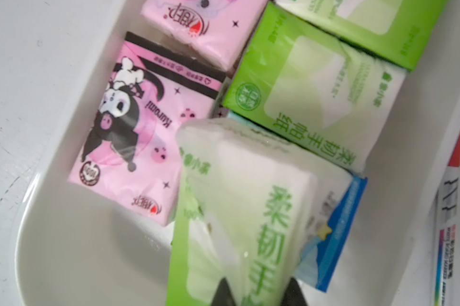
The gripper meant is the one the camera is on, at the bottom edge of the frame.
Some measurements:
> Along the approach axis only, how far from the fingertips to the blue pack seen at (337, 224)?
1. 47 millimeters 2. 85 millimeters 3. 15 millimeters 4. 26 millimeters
1
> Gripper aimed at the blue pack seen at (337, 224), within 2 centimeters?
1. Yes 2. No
2
